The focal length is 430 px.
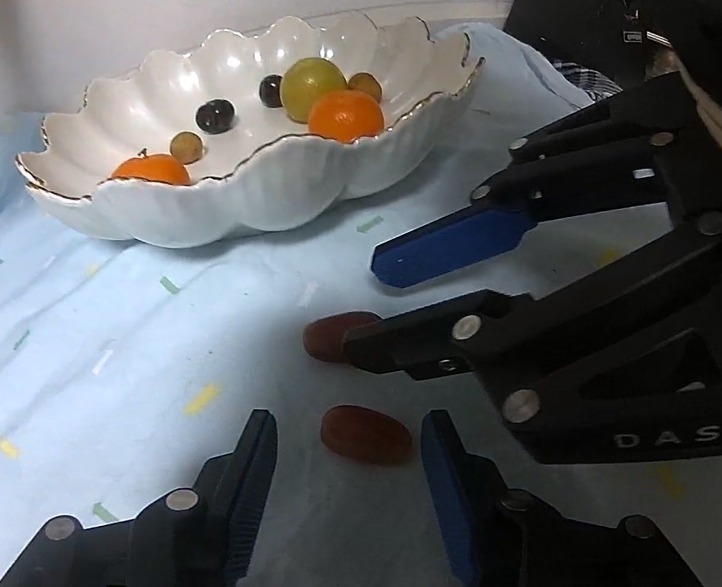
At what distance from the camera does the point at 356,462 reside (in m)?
0.131

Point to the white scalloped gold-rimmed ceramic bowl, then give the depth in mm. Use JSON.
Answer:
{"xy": [285, 202], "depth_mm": 165}

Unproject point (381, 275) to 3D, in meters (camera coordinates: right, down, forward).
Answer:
(0.007, -0.006, 0.155)

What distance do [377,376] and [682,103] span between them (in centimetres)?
14.1

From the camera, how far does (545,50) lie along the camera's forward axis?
39.7 centimetres

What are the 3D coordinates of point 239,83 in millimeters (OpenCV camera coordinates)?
(-103, -182, 325)

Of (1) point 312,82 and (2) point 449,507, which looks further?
(1) point 312,82

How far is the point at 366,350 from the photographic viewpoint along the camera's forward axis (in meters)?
0.127

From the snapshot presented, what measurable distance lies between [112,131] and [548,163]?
302 mm

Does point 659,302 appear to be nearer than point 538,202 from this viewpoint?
Yes

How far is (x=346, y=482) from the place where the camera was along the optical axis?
12.6 cm

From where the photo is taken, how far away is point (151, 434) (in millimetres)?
139

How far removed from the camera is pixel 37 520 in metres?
0.111

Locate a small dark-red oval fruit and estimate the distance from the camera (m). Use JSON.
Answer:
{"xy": [366, 437], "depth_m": 0.128}

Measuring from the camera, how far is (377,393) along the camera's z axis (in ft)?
0.486

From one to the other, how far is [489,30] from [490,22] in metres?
0.082

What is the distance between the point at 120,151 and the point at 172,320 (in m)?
0.178

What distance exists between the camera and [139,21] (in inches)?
11.15

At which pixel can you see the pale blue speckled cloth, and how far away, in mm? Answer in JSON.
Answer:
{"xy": [91, 368], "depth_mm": 160}

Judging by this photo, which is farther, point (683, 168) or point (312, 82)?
point (312, 82)
